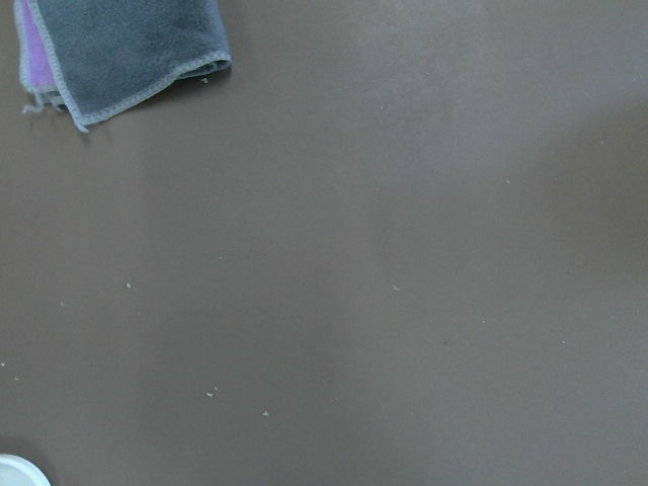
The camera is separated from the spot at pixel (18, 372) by 30 centimetres.
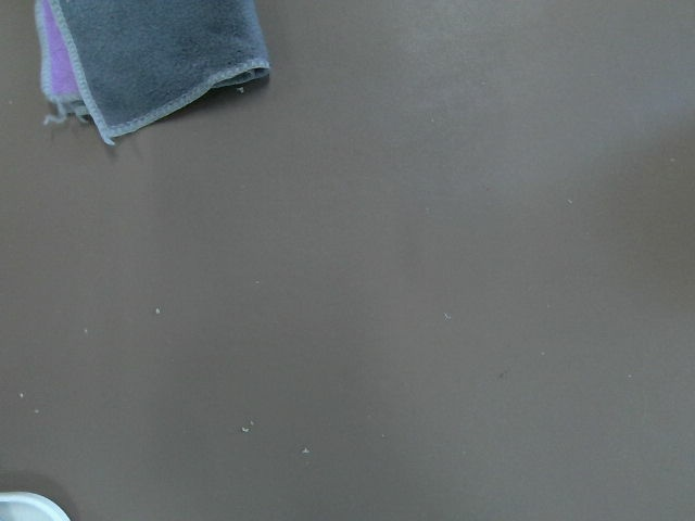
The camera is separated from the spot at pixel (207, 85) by 28 centimetres.
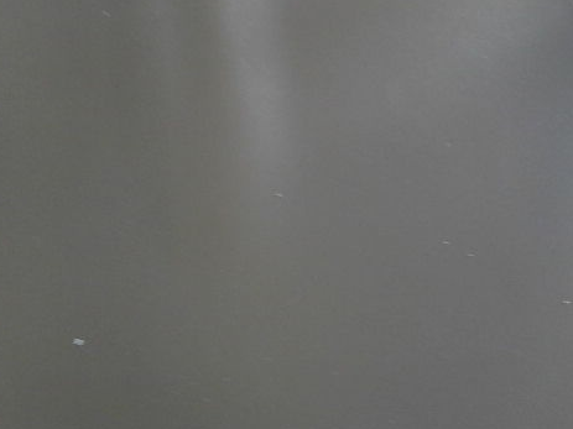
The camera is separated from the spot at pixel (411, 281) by 36 centimetres.
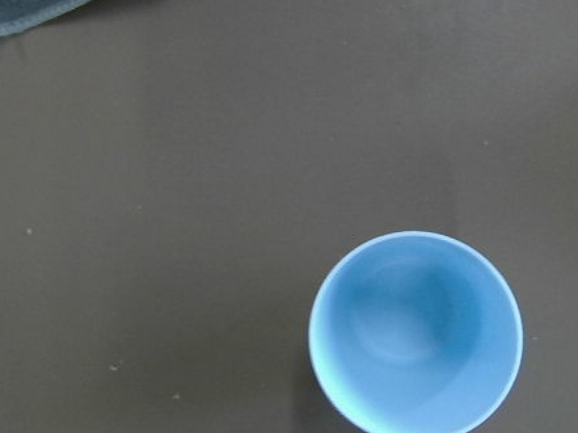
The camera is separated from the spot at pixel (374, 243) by 22 centimetres.
